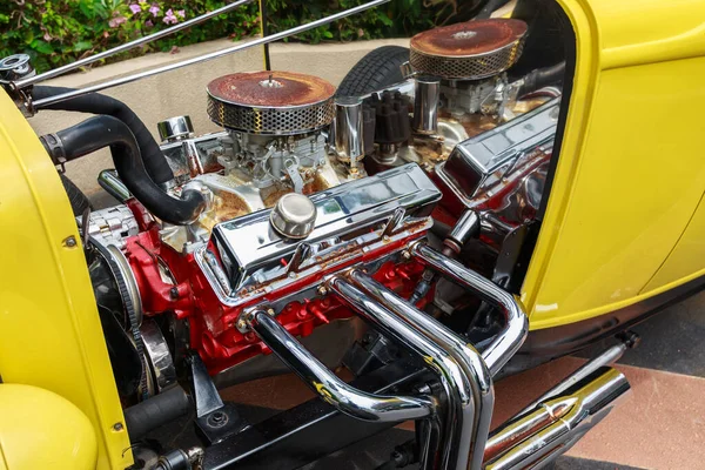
### Find the true width of the chrome valve cover @ x=330, y=234. (in centimeters)
14cm.

### How wide is the chrome oil filler cap, so I know how far to open the claw? (in centimeters)
8cm.

### Compute the real length of the chrome valve cover @ x=330, y=234. (in centimeters)
47cm.

### how long the red engine block @ x=221, y=316 in real life
(in centimeters)
51cm.

### Determine the length of the rusty air filter lid @ x=270, y=102. (in centimeters)
24cm.

